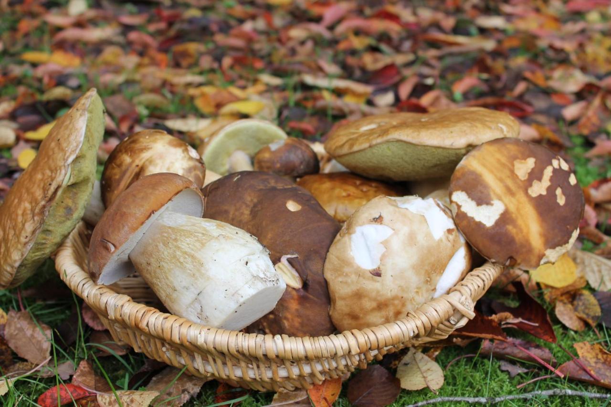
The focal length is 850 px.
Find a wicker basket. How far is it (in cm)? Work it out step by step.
Location: (260, 349)
Opposite edges: (61, 278), (462, 324)
Apparent size = √((462 − 61)² + (324 − 278)²) = 404 px
Real size ≈ 32.4 cm
Depth = focal length × real size / apparent size = 850 × 32.4 / 404 = 68.2 cm
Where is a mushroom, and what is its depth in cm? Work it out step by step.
Location: (183, 254)
Opposite edges: (106, 209), (275, 305)
Apparent size = √((275 − 106)² + (305 − 209)²) = 194 px
Real size ≈ 15.9 cm
Depth = focal length × real size / apparent size = 850 × 15.9 / 194 = 69.7 cm
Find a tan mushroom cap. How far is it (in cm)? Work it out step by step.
Location: (416, 140)
Opposite edges: (330, 153), (519, 126)
Apparent size = √((519 − 330)² + (153 − 126)²) = 191 px
Real size ≈ 17.8 cm
Depth = focal length × real size / apparent size = 850 × 17.8 / 191 = 79.2 cm
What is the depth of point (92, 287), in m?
0.713
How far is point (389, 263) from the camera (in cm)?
70.5
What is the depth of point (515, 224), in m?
0.741
